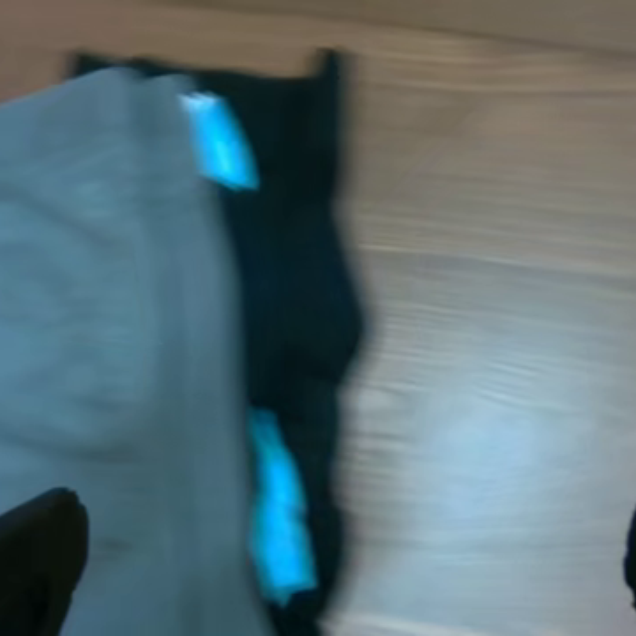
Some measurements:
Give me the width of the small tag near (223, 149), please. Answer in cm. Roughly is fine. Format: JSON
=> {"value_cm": 3}
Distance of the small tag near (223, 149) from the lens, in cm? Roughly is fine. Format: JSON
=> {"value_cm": 34}
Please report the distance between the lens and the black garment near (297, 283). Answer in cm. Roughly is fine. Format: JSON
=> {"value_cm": 32}
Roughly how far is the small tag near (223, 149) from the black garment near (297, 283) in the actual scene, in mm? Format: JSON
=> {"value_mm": 97}
